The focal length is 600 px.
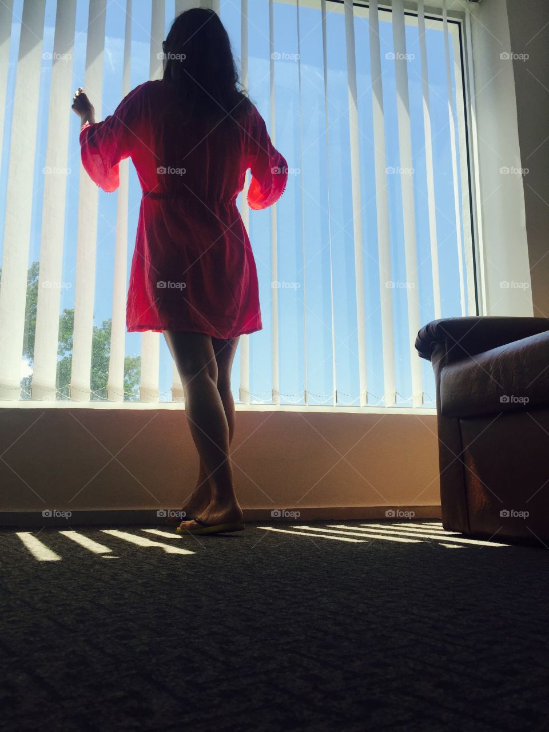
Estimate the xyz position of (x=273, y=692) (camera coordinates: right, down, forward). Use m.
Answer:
(0.00, 0.24, 0.45)

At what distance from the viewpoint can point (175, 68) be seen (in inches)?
64.6

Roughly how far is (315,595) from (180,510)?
1.06 metres

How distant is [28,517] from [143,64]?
1642 mm

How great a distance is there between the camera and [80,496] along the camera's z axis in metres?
1.92

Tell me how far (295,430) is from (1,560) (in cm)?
119

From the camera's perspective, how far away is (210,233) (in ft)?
5.36

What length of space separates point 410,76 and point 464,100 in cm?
37

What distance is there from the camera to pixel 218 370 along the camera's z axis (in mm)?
1711

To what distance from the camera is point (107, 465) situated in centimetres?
195

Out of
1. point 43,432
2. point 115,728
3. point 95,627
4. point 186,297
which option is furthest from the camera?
point 43,432

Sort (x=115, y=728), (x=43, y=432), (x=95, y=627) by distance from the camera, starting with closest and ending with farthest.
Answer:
(x=115, y=728), (x=95, y=627), (x=43, y=432)

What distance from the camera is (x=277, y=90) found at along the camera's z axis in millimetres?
2318

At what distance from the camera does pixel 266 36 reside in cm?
236

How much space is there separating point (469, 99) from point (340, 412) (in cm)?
163

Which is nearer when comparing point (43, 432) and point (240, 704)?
point (240, 704)

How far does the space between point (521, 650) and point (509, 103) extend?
2.61 metres

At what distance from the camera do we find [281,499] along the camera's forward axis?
2076mm

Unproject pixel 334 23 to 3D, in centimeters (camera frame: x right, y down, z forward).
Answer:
(25, -141, 249)

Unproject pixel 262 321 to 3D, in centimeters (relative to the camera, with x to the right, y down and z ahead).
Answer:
(-4, -16, 218)

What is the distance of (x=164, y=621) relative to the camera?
2.13 feet

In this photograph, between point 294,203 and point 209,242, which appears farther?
point 294,203

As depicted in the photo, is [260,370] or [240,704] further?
[260,370]
